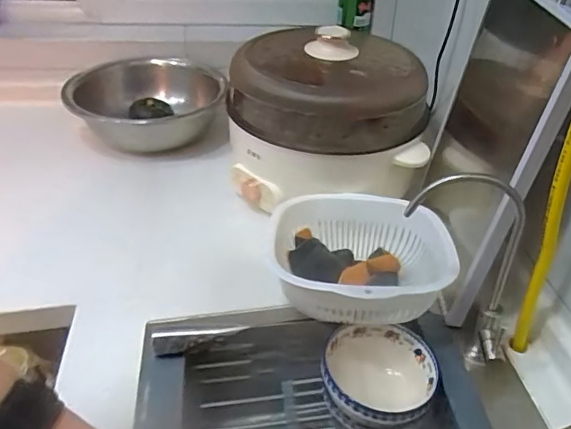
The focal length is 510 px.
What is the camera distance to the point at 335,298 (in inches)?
22.88

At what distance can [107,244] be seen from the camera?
0.921 meters

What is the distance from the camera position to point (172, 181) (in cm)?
97.2

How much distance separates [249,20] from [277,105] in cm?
50.0

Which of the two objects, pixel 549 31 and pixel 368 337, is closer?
pixel 368 337

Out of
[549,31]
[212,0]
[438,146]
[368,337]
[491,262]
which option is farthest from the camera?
[212,0]

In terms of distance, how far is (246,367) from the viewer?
719 millimetres

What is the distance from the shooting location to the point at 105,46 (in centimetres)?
110.7

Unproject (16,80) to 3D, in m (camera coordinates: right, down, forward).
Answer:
(-0.529, -0.273, 1.090)

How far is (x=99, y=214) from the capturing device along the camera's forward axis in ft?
3.171

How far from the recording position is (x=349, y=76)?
0.798 m

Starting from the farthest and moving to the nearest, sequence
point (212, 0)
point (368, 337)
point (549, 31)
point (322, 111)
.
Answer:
1. point (212, 0)
2. point (549, 31)
3. point (322, 111)
4. point (368, 337)

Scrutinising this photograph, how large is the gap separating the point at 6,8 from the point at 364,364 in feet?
3.400

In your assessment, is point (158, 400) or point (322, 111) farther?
point (322, 111)

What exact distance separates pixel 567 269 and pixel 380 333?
25.0cm

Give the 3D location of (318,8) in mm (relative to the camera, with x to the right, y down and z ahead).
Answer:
(81, -483, 1160)

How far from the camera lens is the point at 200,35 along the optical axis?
3.774ft

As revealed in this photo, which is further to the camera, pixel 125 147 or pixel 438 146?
pixel 125 147

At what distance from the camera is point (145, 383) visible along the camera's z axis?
62.6 centimetres

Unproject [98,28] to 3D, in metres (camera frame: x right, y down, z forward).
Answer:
(-0.396, -0.403, 1.142)

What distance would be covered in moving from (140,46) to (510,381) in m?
0.944

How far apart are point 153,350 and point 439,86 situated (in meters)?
0.646

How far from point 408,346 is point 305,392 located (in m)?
0.151
